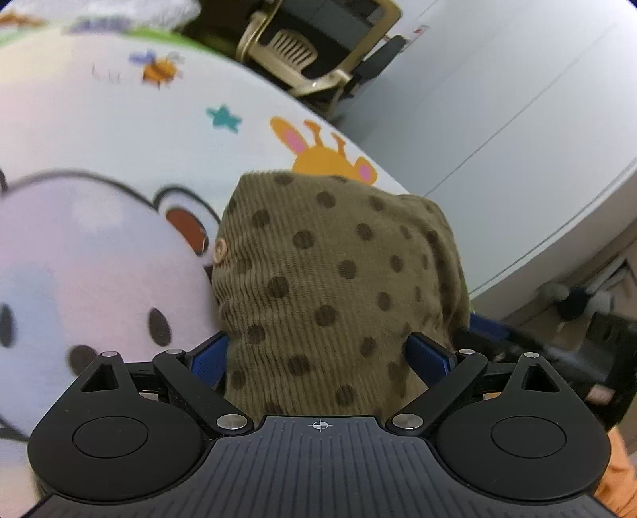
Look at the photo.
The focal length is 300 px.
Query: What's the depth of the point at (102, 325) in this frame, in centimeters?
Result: 11.8 centimeters
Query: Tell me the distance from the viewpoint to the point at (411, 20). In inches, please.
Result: 42.4 inches
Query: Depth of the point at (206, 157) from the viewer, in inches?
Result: 9.3 inches
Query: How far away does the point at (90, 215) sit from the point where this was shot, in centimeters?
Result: 13.9 centimeters
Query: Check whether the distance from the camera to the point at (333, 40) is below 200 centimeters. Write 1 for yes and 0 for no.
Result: 1
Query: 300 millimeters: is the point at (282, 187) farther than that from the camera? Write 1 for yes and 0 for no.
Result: 0
